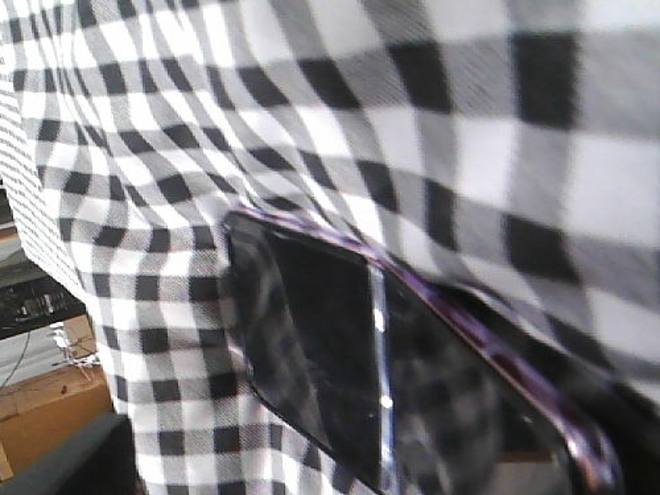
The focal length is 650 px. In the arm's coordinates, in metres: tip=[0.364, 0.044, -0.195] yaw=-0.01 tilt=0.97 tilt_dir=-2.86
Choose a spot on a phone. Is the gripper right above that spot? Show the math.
Phone: pixel (499, 478)
Going straight down, the gripper lands at: (456, 396)
Error right in the picture ≈ 0.017 m
Error up in the picture ≈ -0.005 m
Picture right, in the arm's axes = (cos(yaw), sin(yaw)) = (cos(-0.01), sin(-0.01)) = (1.000, -0.010)
Picture up, in the arm's axes = (-sin(yaw), cos(yaw)) = (0.010, 1.000)
Move = error right × picture right + error up × picture up = 0.017 × (1.000, -0.010) + (-0.005) × (0.010, 1.000) = (0.017, -0.005) m
New position = tip + move = (0.364, 0.044) + (0.017, -0.005) = (0.381, 0.039) m
Length of the move = √(0.017² + (-0.005)²) = 0.018 m
Lined up (within 0.02 m)? 0.018 < 0.02, so yes
